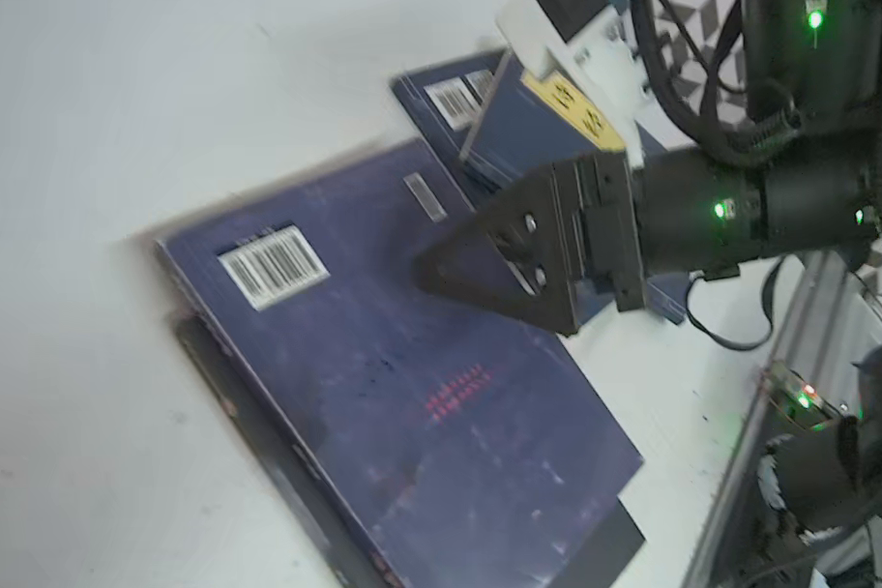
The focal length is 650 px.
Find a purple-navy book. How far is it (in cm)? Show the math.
Pixel: (439, 436)
Edge pixels: (287, 190), (555, 577)
Apparent size = √((555 − 287)² + (577 − 190)²) = 471 px
Actual size ≈ 21.7 cm
Depth = focal length × actual size ÷ apparent size = 650 × 21.7 ÷ 471 = 29.9 cm
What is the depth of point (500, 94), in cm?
43.1
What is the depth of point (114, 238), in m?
0.299
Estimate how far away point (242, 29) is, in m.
0.390
